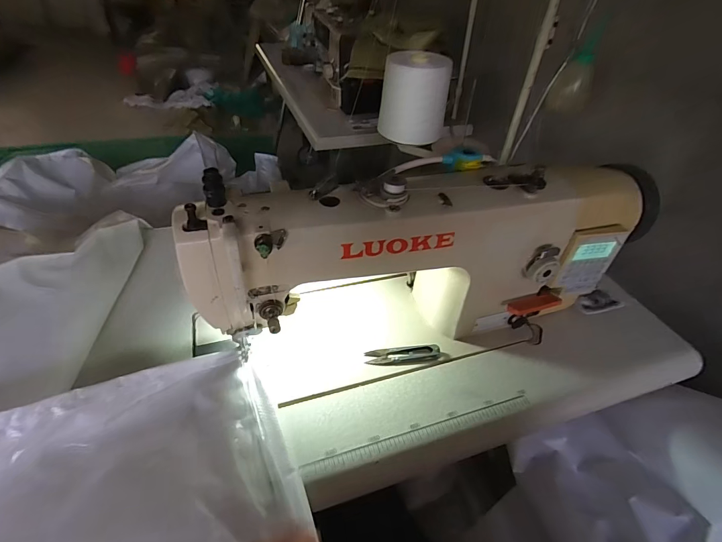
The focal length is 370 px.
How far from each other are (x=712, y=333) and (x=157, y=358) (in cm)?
115.4

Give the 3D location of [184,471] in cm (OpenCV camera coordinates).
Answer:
(-17.6, 20.0, 37.3)

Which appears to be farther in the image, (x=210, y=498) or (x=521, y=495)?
(x=521, y=495)

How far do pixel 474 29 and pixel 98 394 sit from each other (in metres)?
1.236

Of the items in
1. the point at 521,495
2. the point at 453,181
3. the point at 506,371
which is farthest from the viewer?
the point at 521,495

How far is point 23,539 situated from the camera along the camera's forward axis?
0.313 m

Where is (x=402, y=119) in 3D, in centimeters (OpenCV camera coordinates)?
(8.9, -32.3, 79.4)

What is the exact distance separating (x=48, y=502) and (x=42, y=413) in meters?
0.078

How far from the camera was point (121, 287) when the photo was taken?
0.553 metres

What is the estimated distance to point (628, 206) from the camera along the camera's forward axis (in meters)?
0.493

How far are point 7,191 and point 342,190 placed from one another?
1811 millimetres

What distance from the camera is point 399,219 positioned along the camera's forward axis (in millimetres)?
385

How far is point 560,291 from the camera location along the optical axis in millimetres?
532

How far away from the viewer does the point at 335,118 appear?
1.241m

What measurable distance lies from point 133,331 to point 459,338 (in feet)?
1.540

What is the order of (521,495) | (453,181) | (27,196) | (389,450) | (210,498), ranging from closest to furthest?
1. (210,498)
2. (389,450)
3. (453,181)
4. (521,495)
5. (27,196)

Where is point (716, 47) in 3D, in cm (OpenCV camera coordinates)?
(66.5, -41.7, 69.8)

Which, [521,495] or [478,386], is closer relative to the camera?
[478,386]

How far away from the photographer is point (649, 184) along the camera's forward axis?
1.587ft

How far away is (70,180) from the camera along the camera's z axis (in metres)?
1.659

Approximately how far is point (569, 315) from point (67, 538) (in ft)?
2.131

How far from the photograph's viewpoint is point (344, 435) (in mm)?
426

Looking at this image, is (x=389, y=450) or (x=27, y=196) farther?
(x=27, y=196)
